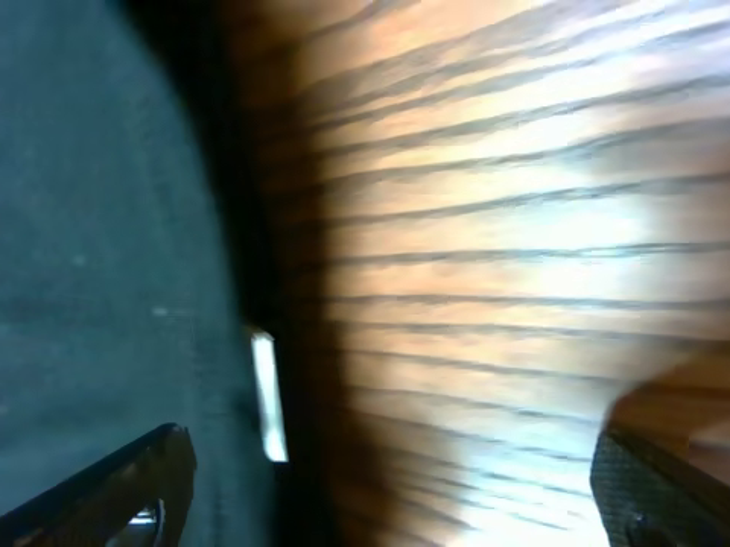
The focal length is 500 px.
the small white label located at <268, 397> forward distance from tips along the tool axis	3.7 cm
hand lateral shift for the small white label located at <268, 397>	3.4 cm left
